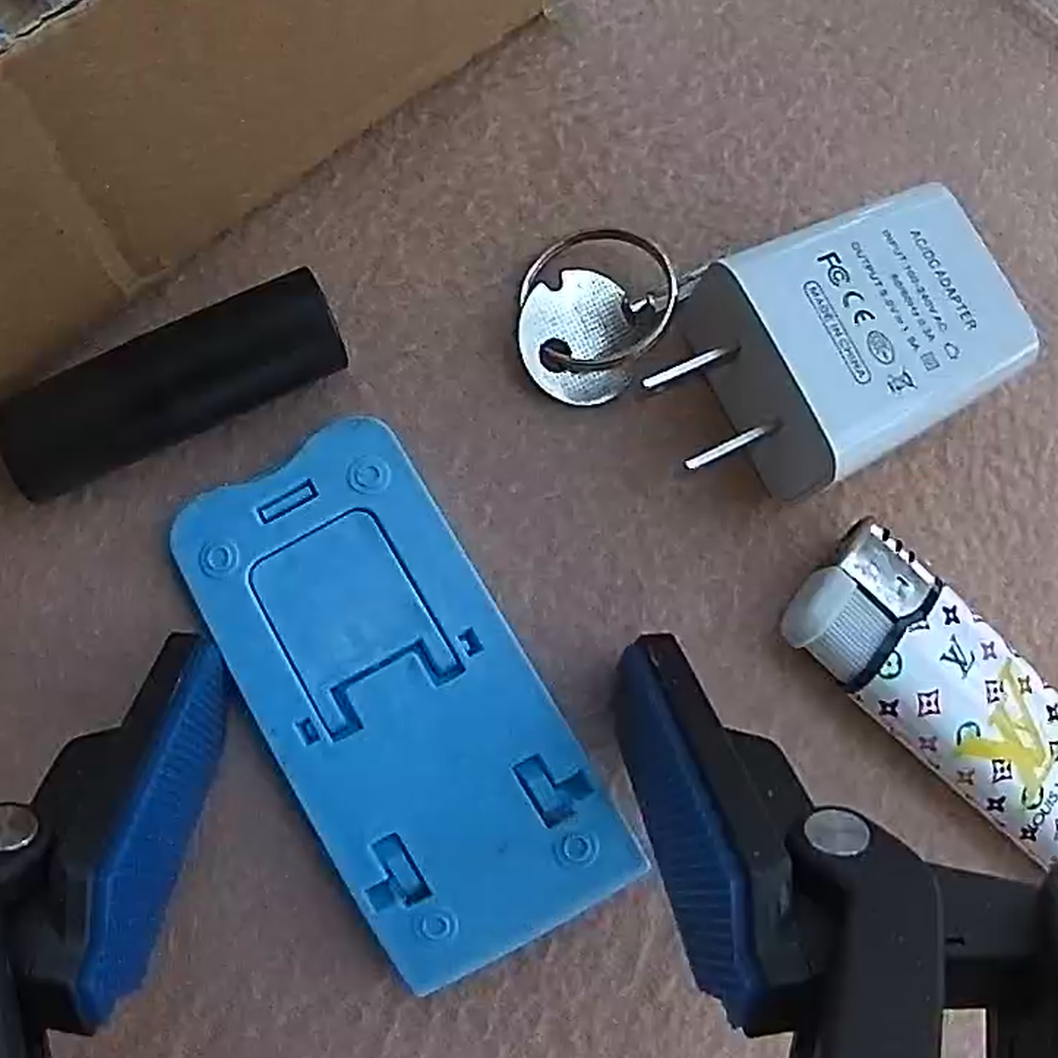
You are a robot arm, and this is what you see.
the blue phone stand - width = 4 cm
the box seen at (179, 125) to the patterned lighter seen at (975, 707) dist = 14 cm
